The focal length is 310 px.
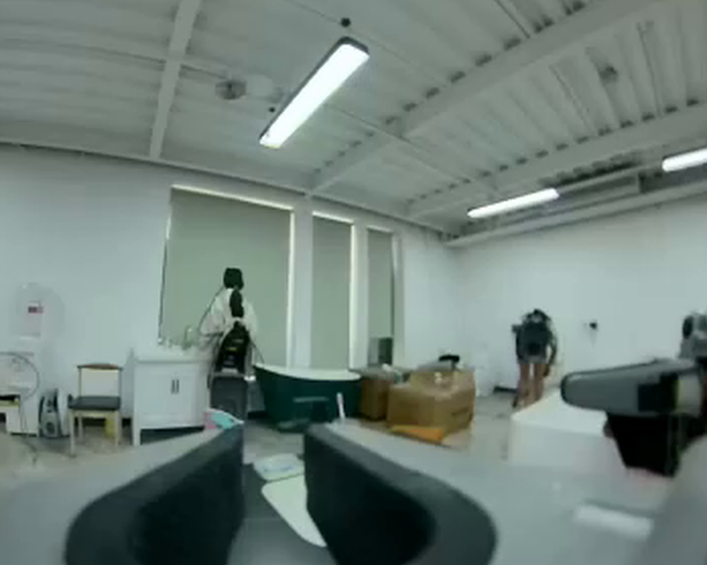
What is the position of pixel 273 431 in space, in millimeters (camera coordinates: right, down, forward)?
(-690, 1414, 2649)

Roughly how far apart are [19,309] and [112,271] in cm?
90.6

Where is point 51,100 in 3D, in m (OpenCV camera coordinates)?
(-2.269, -1.503, 1.430)

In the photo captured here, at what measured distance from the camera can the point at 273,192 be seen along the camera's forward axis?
347.5cm

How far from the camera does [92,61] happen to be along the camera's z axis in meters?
1.277

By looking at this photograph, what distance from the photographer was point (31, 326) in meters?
1.572

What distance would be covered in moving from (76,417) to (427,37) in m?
3.905

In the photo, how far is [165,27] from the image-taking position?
124.4 cm

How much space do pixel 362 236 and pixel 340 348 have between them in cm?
153.4

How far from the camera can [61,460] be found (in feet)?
4.277

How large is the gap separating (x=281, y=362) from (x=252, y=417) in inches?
28.57

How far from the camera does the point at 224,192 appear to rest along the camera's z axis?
307.5 centimetres

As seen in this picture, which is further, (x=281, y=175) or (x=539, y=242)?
(x=539, y=242)

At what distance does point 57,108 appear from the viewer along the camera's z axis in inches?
60.69

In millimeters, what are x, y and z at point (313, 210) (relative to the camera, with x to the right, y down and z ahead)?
(-476, -914, 3815)

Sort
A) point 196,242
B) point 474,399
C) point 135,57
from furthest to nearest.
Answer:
point 474,399 > point 196,242 > point 135,57

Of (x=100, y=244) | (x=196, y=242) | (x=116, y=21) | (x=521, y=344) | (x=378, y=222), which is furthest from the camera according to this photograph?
(x=378, y=222)

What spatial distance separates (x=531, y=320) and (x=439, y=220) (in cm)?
202.2

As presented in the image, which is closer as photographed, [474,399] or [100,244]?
[100,244]

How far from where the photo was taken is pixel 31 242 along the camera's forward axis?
171.2 cm

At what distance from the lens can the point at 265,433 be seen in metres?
2.570

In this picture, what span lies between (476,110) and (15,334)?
4350 millimetres
